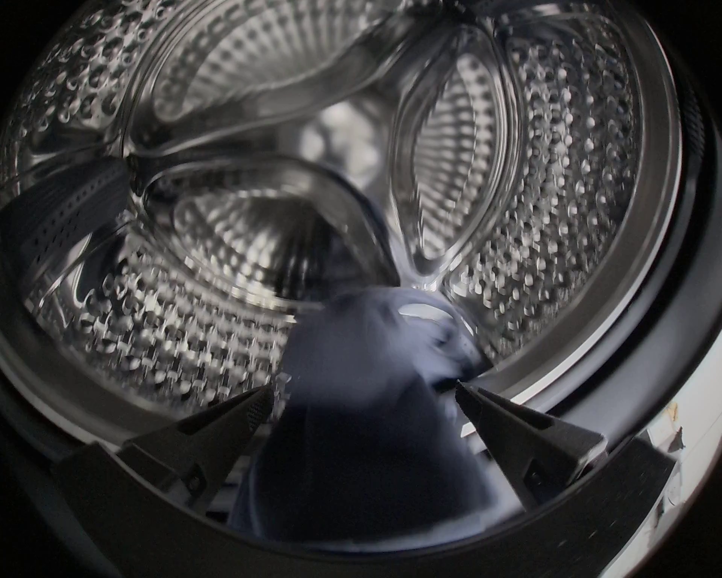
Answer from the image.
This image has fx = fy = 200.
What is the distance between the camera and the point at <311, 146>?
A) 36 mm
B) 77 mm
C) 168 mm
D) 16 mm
C
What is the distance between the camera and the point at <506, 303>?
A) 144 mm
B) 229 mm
B
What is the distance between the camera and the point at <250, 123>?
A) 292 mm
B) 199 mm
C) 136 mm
C
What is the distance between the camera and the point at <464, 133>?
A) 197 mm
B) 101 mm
A
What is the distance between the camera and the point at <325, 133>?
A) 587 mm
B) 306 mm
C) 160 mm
C
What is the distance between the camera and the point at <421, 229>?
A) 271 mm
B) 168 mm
A
